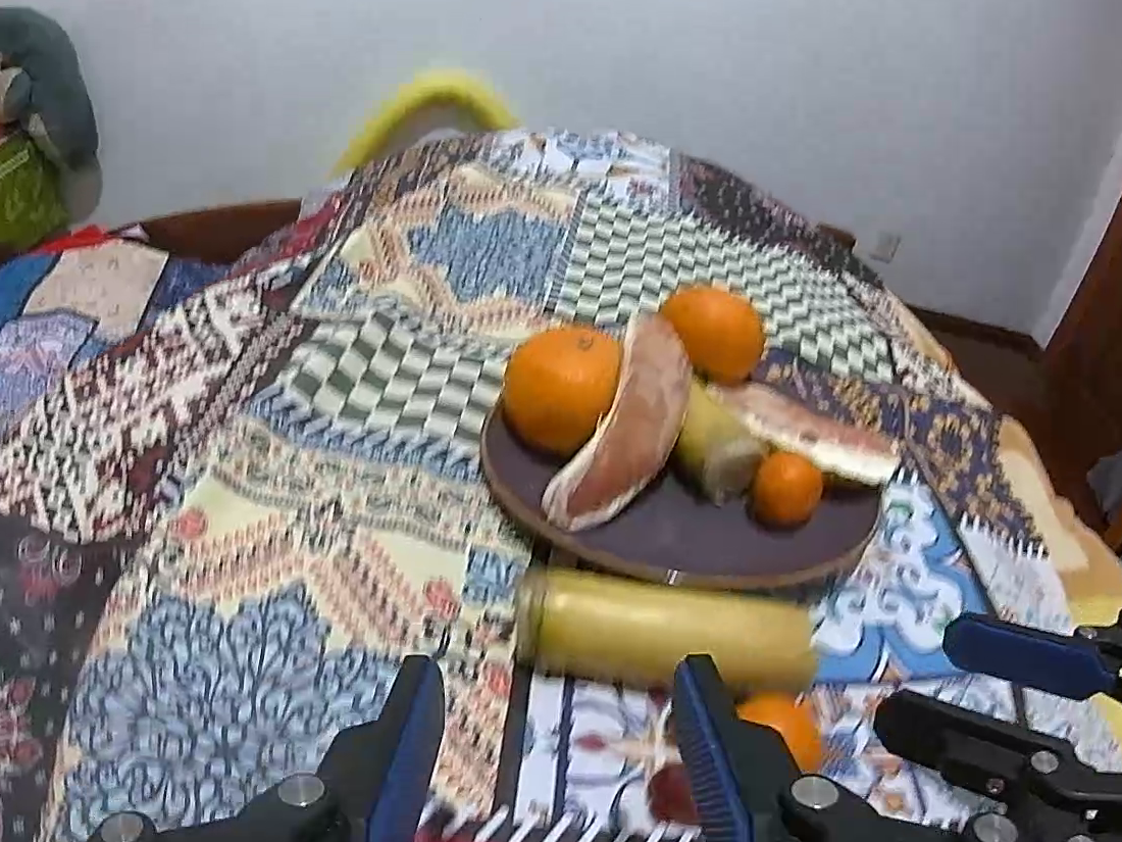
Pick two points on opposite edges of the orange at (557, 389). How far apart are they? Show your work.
Real size ≈ 6.0 cm
Edge pixels: (540, 449), (576, 325)
Size in the image = √((576 - 540)² + (449 - 325)²) = 129 px
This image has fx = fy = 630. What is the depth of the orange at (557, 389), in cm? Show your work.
Depth = focal length · real size / size in the image = 630 · 6.0 / 129 = 29.3 cm
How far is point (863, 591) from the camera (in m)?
0.256
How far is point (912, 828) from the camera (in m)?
0.068
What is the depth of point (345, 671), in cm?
20.0
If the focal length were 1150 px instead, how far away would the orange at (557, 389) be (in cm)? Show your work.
Depth = focal length · real size / size in the image = 1150 · 6.0 / 129 = 53.5 cm
